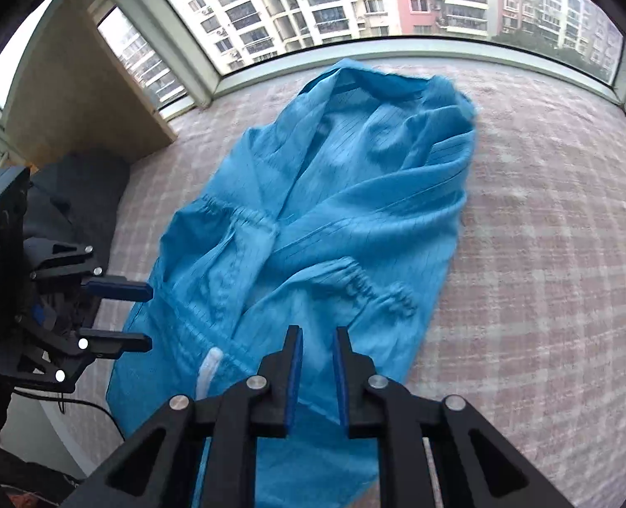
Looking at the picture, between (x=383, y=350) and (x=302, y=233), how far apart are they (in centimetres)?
8.8

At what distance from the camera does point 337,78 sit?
0.216m

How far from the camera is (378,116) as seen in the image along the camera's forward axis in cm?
20.2

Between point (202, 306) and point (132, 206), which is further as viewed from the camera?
point (132, 206)

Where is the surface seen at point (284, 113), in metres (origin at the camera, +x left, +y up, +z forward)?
(0.029, 0.141, 0.231)

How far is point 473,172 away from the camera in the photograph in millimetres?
187

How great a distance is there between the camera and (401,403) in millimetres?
59

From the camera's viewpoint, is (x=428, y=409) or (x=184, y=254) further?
(x=184, y=254)

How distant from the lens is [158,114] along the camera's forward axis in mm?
320

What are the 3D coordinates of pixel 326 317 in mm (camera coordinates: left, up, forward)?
(-8, -38, 152)

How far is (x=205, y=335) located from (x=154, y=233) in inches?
7.94

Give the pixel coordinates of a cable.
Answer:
(72, 401)

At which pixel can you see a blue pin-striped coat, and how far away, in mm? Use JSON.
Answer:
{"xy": [349, 206], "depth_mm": 165}

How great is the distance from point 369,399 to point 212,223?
16.8cm

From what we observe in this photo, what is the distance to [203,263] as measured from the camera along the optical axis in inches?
6.42

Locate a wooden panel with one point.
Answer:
(82,101)

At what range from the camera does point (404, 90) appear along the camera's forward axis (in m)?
0.206

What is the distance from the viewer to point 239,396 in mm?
63

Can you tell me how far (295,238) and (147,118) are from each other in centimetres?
36.8

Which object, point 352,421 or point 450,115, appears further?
point 450,115
